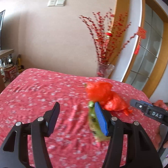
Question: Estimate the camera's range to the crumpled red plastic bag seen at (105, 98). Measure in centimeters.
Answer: about 20.6 centimeters

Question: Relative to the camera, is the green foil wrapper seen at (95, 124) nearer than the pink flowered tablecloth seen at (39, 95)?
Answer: yes

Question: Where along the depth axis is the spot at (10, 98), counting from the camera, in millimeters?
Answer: about 160 millimeters

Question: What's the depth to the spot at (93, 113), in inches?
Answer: about 8.0 inches

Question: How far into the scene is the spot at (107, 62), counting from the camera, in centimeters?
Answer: about 54.0 centimeters

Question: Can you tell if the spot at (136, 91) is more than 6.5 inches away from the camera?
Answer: yes

